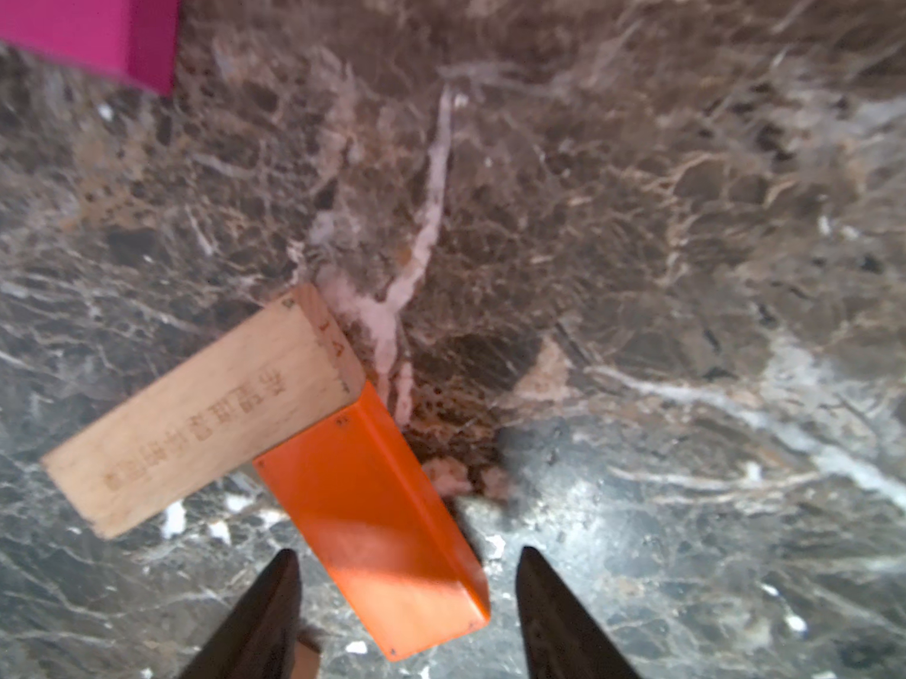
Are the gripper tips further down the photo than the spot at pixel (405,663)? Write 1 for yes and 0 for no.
0.
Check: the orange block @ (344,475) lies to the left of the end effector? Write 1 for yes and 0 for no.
1
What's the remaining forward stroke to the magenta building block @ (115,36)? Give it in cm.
Approximately 2.2 centimetres.
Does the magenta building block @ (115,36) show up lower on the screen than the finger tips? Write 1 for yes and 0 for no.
0.
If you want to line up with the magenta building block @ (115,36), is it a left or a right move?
Left, I think.
